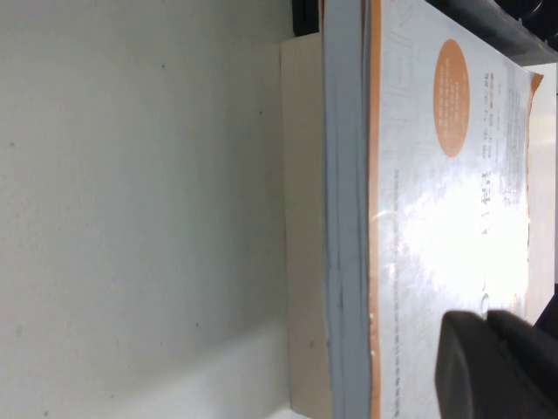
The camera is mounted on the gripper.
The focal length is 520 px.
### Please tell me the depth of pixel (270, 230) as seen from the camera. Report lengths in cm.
28 cm.

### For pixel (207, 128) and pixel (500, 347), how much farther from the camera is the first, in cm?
16 cm.

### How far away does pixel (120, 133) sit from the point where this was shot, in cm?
21 cm.

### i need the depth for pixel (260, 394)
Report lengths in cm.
28 cm.

